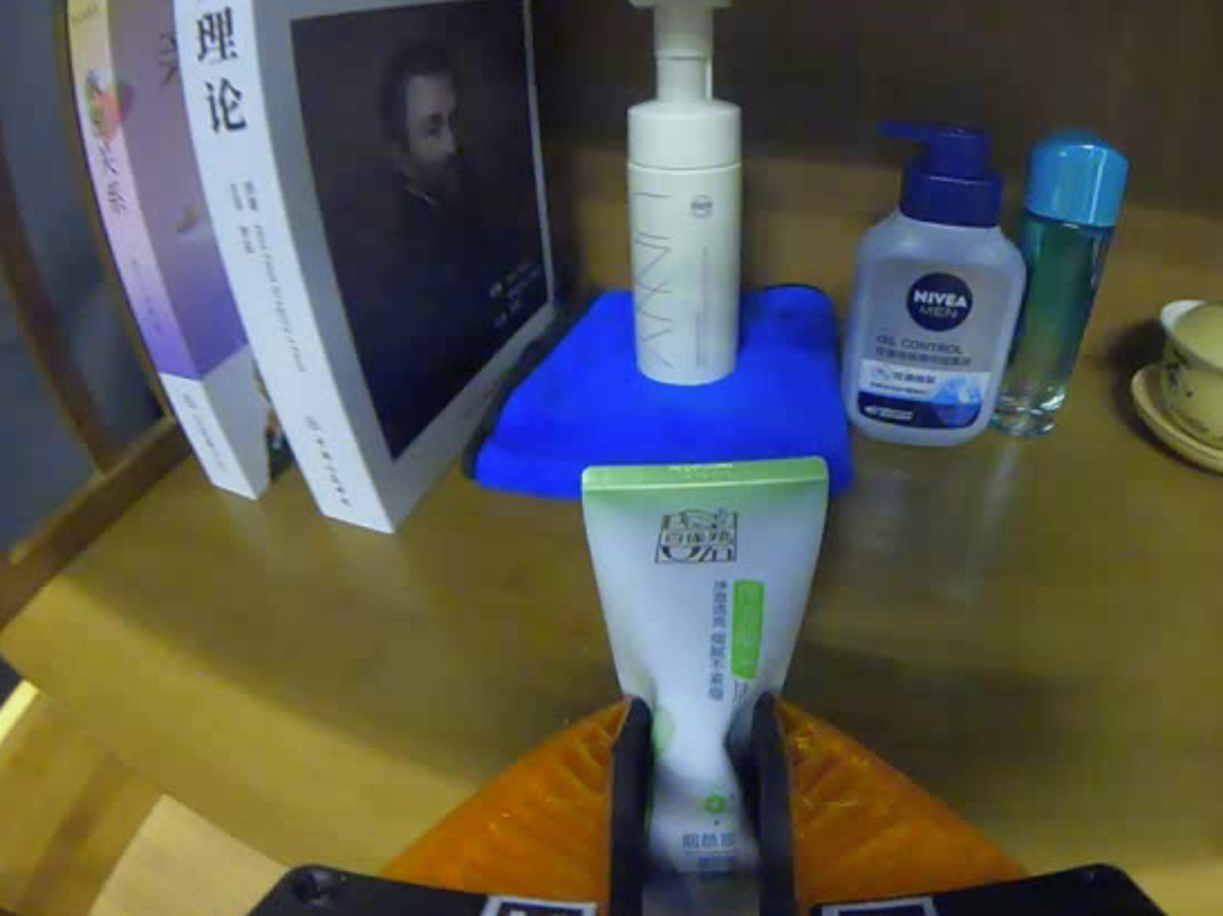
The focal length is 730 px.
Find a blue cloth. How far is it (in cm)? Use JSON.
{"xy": [592, 415], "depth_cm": 26.1}
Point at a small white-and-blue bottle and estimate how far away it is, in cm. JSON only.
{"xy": [939, 269], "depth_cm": 23.0}
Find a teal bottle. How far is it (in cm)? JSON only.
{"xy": [1080, 169], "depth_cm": 21.0}
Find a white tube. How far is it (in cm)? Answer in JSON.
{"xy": [702, 527], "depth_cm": 14.0}
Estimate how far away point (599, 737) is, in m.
0.122
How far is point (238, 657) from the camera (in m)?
0.188
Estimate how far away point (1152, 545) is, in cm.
22.7
